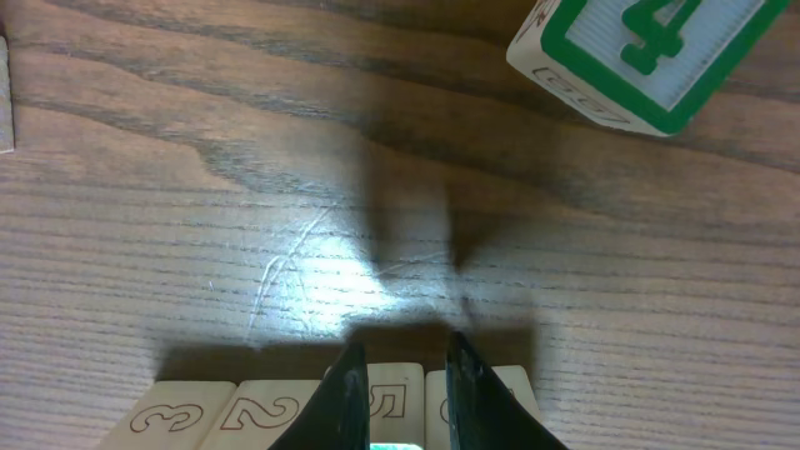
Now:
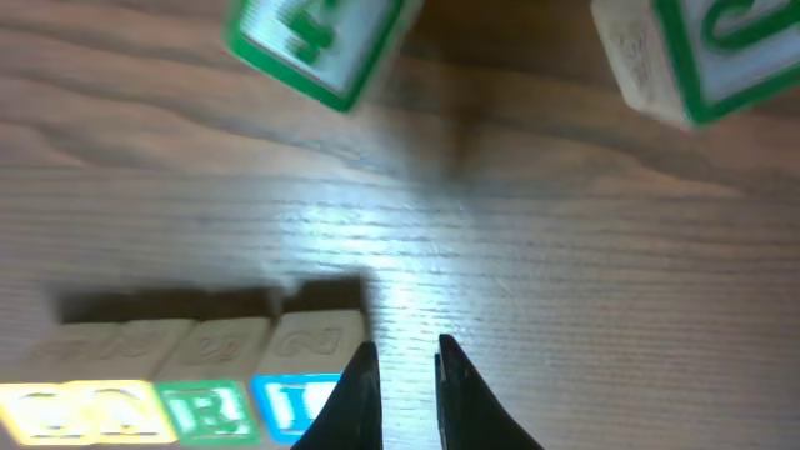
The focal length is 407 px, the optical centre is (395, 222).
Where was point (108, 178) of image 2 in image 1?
[265, 207]
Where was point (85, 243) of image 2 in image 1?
[216, 283]
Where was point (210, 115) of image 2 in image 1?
[408, 138]
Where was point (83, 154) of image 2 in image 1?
[242, 178]
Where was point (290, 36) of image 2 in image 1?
[624, 37]
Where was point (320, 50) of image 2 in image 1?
[657, 54]
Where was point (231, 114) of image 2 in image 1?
[434, 138]
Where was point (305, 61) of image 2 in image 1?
[634, 67]
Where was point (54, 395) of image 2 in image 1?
out of view
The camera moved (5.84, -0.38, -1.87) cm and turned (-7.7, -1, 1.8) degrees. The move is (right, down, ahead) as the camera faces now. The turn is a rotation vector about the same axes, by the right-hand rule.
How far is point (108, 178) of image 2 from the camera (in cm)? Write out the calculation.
Match in image 1: (265, 207)
Lens distortion: small
Without the rotation = (265, 207) rotated by (7.7, 1, -1.8) degrees = (270, 156)
Shift in x = 270 − 108 = 162 px
Pixels from centre = 270 − 395 = -125 px
Depth = (focal length × move right − pixels from centre × move ahead) ÷ shift = (407 × 5.84 − (-125) × (-1.87)) ÷ 162 = (2376.88 − 233.75) ÷ 162 = 2143.13 ÷ 162 = 13.2 cm
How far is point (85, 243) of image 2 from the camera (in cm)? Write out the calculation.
Match in image 1: (216, 283)
Lens distortion: small
Without the rotation = (216, 283) rotated by (7.7, 1, -1.8) degrees = (228, 233)
Shift in x = 228 − 85 = 143 px
Pixels from centre = 228 − 395 = -167 px
Depth = (focal length × move right − pixels from centre × move ahead) ÷ shift = (407 × 5.84 − (-167) × (-1.87)) ÷ 143 = (2376.88 − 312.29) ÷ 143 = 2064.59 ÷ 143 = 14.4 cm
